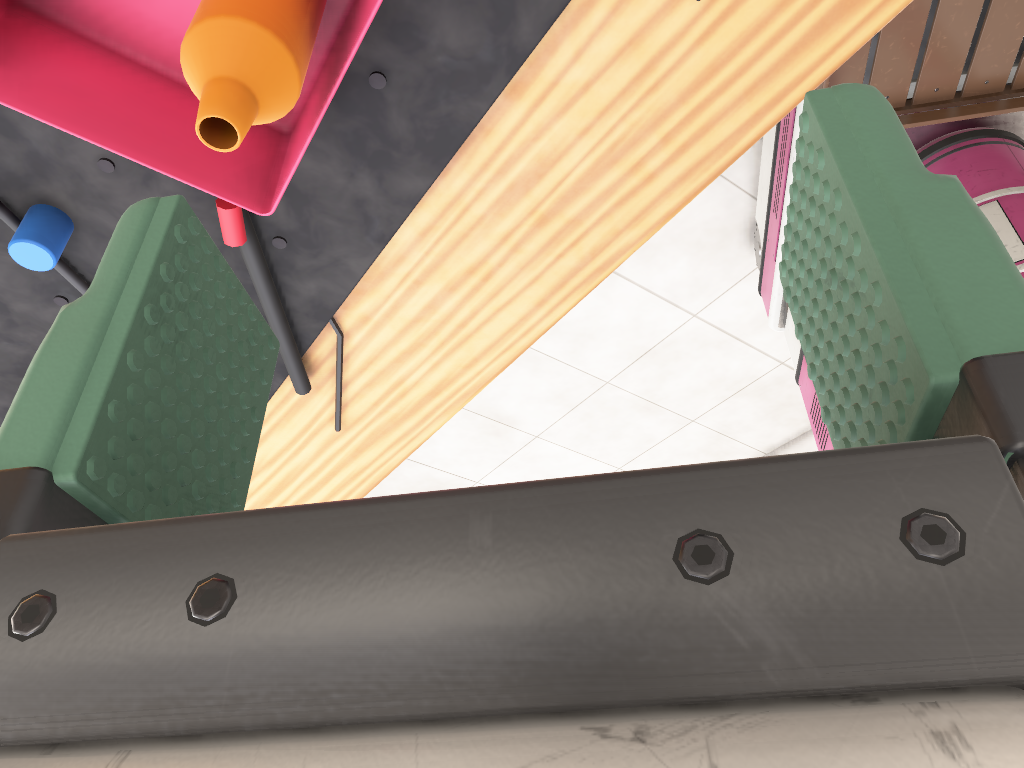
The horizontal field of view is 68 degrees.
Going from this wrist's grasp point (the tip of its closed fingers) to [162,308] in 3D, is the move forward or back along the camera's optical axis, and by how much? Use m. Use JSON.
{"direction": "back", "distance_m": 0.018}

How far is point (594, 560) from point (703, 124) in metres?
0.661

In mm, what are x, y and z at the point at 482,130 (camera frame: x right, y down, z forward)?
(-26, -220, 662)

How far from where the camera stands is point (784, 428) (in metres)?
2.363

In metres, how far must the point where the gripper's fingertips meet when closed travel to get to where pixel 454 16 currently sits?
0.513

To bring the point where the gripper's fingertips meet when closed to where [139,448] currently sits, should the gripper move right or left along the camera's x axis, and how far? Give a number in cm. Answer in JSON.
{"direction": "left", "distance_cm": 4.8}

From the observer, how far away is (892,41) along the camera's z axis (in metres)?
1.097

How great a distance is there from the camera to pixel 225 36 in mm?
427

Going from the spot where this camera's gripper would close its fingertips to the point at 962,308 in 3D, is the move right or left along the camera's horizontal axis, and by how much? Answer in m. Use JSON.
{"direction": "right", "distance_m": 0.049}

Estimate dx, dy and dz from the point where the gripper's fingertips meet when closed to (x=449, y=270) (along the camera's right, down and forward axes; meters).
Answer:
(-0.063, -0.093, 0.666)

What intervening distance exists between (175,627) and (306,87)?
24.48 inches

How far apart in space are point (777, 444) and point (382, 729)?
2.530 metres

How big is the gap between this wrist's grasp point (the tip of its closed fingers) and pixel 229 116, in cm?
34.3

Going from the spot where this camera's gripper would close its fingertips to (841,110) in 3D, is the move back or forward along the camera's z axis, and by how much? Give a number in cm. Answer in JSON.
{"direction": "back", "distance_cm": 2.6}

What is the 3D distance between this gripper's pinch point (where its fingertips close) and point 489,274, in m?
0.677

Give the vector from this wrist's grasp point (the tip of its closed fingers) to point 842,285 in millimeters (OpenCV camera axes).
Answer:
(45, 12, -30)

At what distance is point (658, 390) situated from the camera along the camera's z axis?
2201 millimetres

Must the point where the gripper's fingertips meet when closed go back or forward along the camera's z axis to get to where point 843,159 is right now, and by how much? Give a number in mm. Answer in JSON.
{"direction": "back", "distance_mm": 31}

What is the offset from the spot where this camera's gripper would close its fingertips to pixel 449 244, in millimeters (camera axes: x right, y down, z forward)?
(-61, -115, 637)

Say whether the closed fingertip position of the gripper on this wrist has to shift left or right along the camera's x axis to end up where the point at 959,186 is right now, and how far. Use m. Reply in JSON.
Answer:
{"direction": "right", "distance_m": 0.056}
